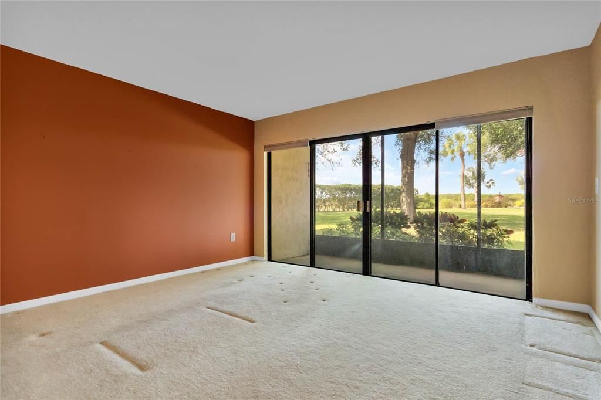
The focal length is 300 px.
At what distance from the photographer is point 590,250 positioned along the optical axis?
105 inches

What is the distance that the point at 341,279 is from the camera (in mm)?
3863

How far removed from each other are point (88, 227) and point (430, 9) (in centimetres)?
375

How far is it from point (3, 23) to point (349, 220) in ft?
12.9

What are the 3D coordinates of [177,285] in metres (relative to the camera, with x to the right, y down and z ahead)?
(-1.45, 1.00, 3.55)

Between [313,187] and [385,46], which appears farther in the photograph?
[313,187]

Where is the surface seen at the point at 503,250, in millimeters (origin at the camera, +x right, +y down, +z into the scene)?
(2239, 559, 3328)

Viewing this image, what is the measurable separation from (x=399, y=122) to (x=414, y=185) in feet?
2.61

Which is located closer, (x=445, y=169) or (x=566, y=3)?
(x=566, y=3)

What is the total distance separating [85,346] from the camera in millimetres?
2055

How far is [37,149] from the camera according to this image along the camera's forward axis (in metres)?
2.86

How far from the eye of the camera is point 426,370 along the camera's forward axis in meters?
1.76

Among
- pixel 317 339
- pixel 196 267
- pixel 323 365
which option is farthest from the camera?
pixel 196 267

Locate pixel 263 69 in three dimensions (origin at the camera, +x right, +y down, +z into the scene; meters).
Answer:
(-0.39, -1.38, 3.20)

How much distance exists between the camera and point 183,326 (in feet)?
7.80

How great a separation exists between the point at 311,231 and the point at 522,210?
262cm

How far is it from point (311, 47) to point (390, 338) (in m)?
2.52

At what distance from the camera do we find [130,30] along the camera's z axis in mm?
2475

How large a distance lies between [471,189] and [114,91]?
418 centimetres

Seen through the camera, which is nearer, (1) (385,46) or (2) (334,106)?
(1) (385,46)

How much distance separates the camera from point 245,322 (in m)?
2.47

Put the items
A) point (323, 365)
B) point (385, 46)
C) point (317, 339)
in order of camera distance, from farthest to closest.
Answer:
1. point (385, 46)
2. point (317, 339)
3. point (323, 365)

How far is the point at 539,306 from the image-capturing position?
2.87 meters
